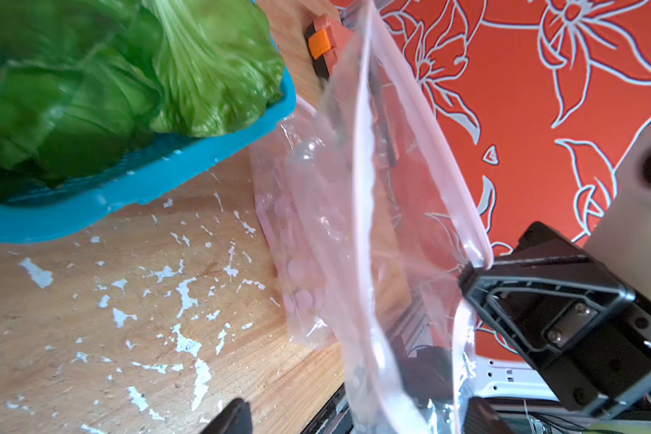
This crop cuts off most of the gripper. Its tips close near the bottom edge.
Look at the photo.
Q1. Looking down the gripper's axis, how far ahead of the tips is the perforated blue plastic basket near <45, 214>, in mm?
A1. About 49 millimeters

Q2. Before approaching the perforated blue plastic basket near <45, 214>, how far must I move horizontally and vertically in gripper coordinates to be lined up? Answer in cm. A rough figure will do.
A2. 13 centimeters to the left, 5 centimeters up

